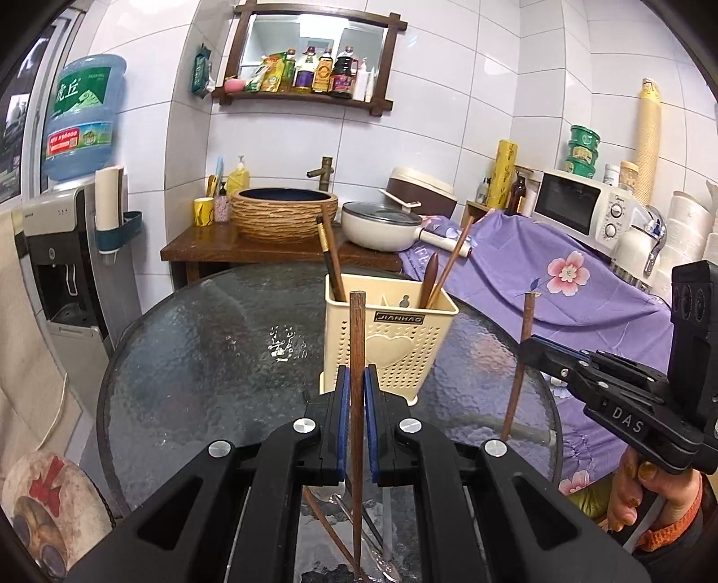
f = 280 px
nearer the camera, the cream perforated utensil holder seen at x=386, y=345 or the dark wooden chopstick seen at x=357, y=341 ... The dark wooden chopstick.
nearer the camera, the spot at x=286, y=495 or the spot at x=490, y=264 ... The spot at x=286, y=495.
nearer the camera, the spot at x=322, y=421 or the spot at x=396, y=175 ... The spot at x=322, y=421.
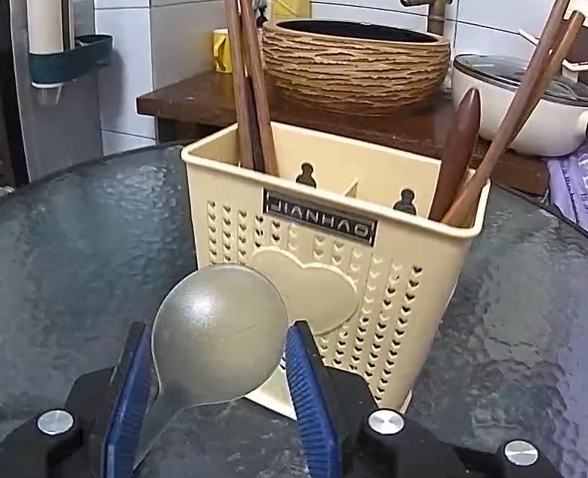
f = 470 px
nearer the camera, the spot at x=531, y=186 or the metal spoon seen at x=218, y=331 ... The metal spoon seen at x=218, y=331.
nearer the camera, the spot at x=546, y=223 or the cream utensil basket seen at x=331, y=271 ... The cream utensil basket seen at x=331, y=271.
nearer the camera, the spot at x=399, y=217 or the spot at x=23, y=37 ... The spot at x=399, y=217.
